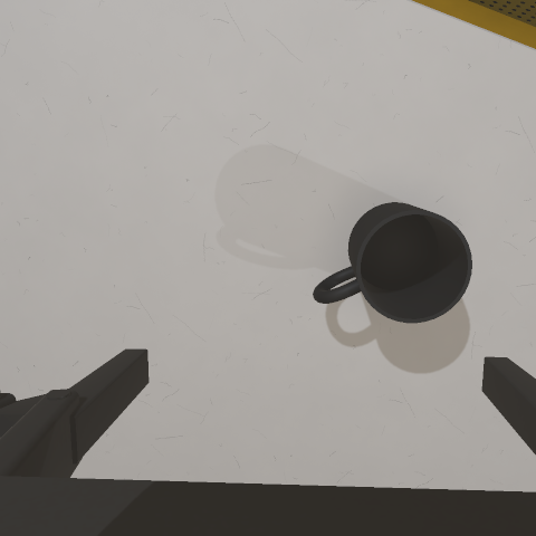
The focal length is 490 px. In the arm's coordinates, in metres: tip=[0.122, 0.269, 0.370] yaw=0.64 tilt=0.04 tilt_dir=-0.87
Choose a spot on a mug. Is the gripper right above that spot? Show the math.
Mug: at (403, 264)
Where the gripper would land: (315, 238)
Error right in the picture: about 0.077 m
Error up in the picture: about -0.020 m
Picture right, in the arm's axes = (cos(yaw), sin(yaw)) = (cos(0.64), sin(0.64)) = (0.802, 0.597)
Picture up, in the arm's axes = (-sin(yaw), cos(yaw)) = (-0.597, 0.802)
Move = error right * picture right + error up * picture up = 0.077 * (0.802, 0.597) + (-0.020) * (-0.597, 0.802) = (0.074, 0.030) m
Goal = tip + move = (0.122, 0.269) + (0.074, 0.030) = (0.196, 0.299) m
Distance to move = sqrt(0.074^2 + 0.030^2) = 0.080 m
Lined up (within 0.02 m)? 0.080 >= 0.02, so no
